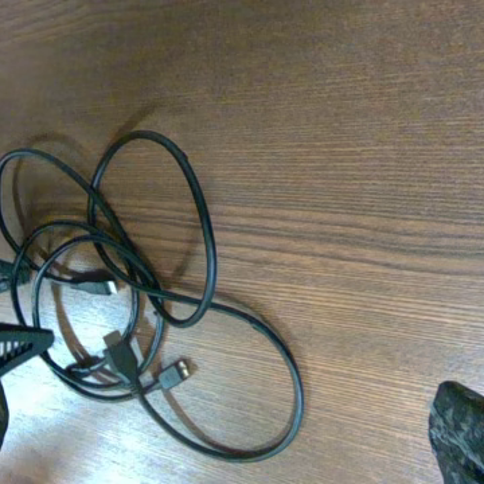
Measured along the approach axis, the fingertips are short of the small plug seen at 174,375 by 7.3 inches.
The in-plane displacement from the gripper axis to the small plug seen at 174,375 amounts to 1.5 inches left and 6.2 inches down.
